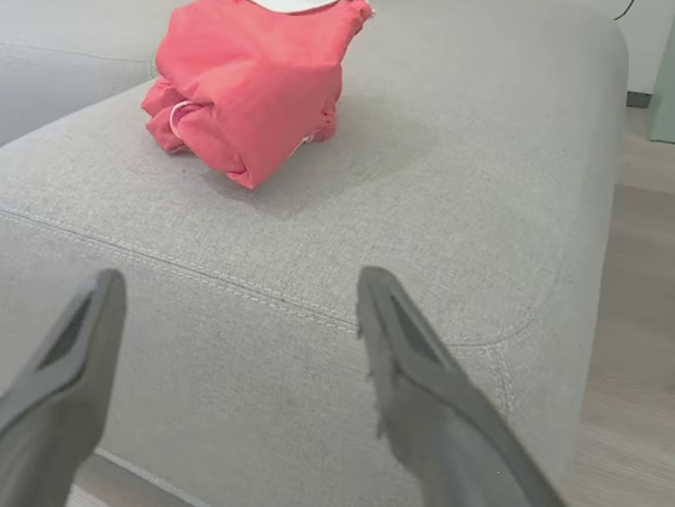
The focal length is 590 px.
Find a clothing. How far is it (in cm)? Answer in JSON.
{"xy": [242, 95], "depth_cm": 40.5}
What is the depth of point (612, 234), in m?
1.060
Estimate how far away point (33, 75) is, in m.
1.031
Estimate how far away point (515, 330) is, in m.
0.355
